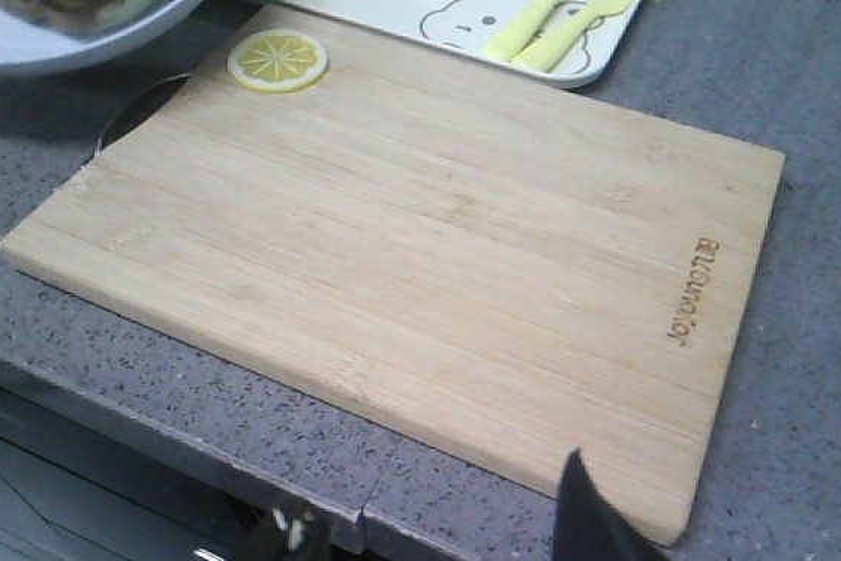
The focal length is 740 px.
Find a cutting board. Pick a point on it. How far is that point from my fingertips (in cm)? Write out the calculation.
Where the fingertips would meet: at (441, 545), depth ≈ 11.7 cm
Cutting board: at (498, 263), depth ≈ 34.8 cm
Ahead = object depth - fingertip depth = 34.8 - 11.7 = 23.1 cm
Right of the fingertips ≈ 3.3 cm
Down from the fingertips ≈ -6.9 cm
Straight-line distance = √(ahead² + right² + down²) = √(23.1² + 3.3² + (-6.9)²) = 24.3 cm
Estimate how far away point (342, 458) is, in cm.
30.5
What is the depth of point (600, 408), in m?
0.303
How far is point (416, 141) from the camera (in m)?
0.399
